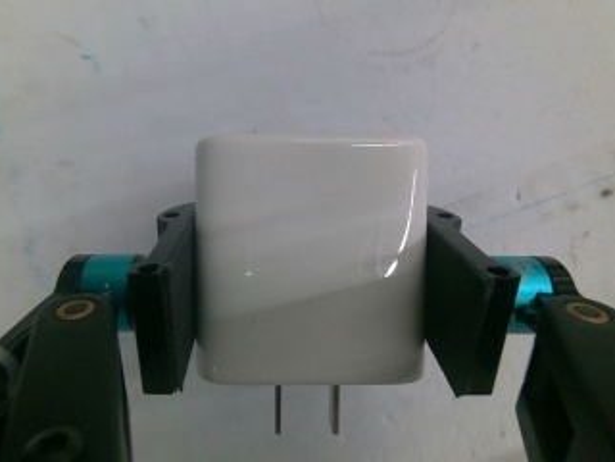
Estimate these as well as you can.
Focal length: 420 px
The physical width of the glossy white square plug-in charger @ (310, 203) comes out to 5 centimeters.
